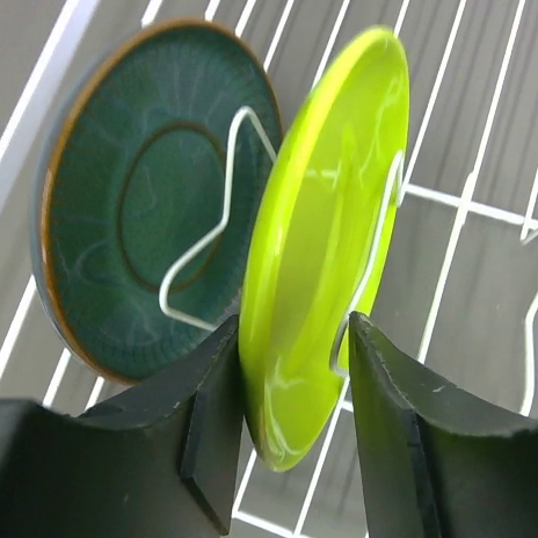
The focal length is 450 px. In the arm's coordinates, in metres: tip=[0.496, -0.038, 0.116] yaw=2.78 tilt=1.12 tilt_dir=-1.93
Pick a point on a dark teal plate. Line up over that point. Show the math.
Dark teal plate: pixel (138, 196)
Going straight down, the gripper lands at: (301, 344)
Offset right in the image ≈ -0.052 m
Offset up in the image ≈ 0.040 m
Image right, in the arm's axes = (cos(yaw), sin(yaw)) = (cos(2.78), sin(2.78)) = (-0.935, 0.354)
Image up, in the arm's axes = (-sin(yaw), cos(yaw)) = (-0.354, -0.935)
Move = offset right × image right + offset up × image up = -0.052 × (-0.935, 0.354) + 0.040 × (-0.354, -0.935) = (0.034, -0.056) m
Target = tip + move = (0.496, -0.038) + (0.034, -0.056) = (0.530, -0.094) m
Length of the move = √(0.034² + (-0.056)²) = 0.066 m
Already lined up (within 0.02 m)? 0.066 ≥ 0.02, so no
